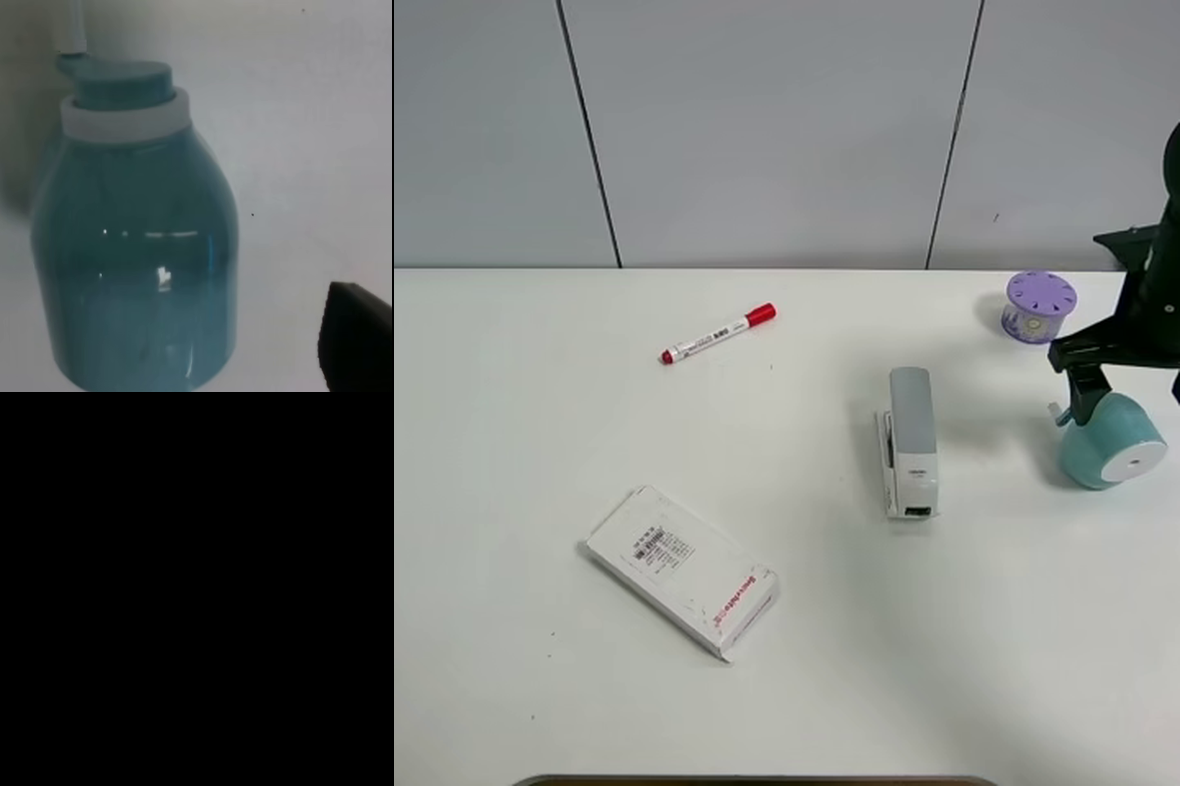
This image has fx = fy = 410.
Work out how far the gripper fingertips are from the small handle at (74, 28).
11.2 cm
